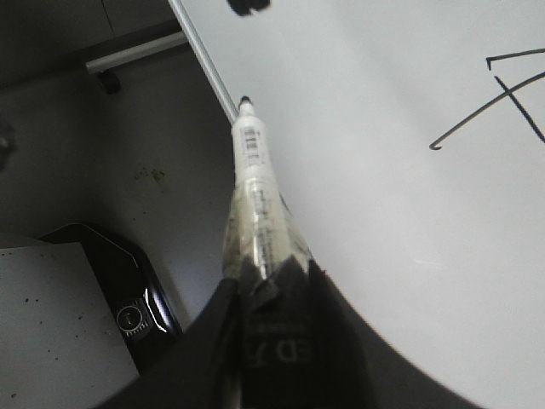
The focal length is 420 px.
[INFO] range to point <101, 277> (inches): 34
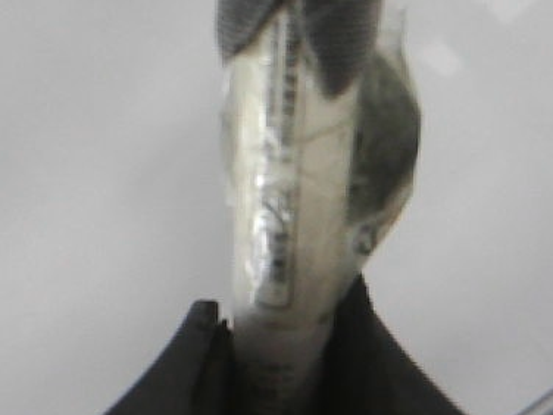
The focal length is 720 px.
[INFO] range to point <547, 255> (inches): 12
